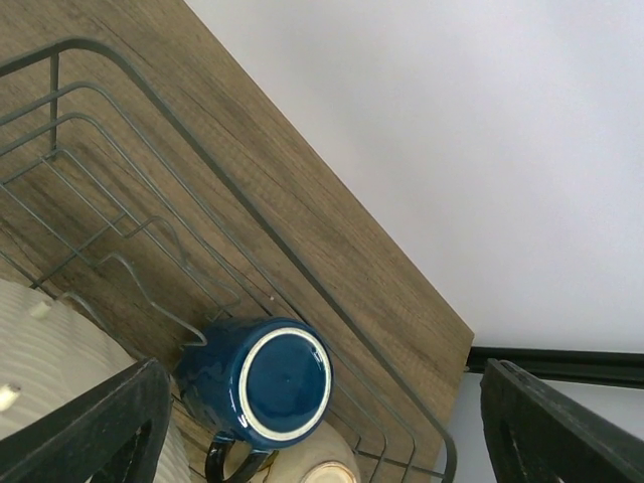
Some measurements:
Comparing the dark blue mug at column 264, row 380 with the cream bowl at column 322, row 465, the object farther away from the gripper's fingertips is the cream bowl.
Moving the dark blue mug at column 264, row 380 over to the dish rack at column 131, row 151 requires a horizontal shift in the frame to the left.
